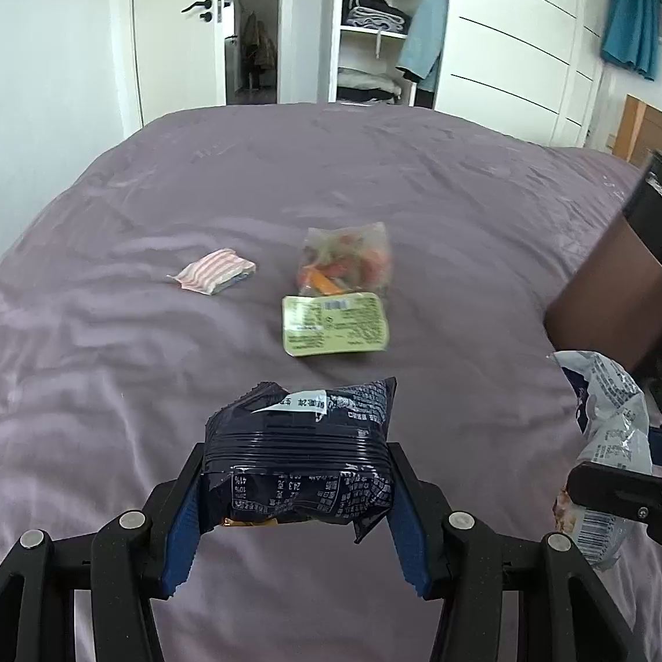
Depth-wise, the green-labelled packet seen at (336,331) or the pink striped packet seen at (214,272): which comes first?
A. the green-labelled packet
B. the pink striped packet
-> A
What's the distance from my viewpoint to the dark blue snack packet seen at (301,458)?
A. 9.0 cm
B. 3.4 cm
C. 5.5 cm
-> A
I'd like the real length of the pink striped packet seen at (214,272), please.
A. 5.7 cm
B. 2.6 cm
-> A
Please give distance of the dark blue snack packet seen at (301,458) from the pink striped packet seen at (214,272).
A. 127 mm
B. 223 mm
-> B
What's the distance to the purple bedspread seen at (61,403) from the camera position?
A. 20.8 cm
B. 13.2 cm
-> A
